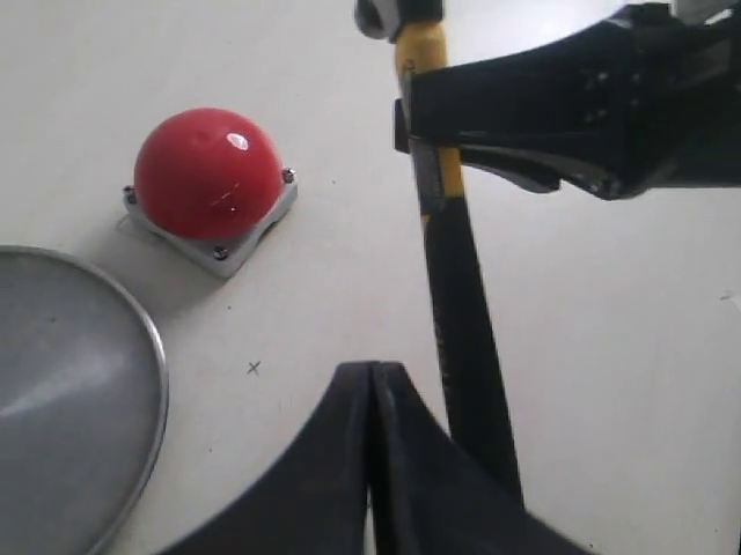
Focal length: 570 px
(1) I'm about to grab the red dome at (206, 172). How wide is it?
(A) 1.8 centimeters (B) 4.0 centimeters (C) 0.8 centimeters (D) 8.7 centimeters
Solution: (D)
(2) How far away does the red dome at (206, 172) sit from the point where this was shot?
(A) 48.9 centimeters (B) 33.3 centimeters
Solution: (B)
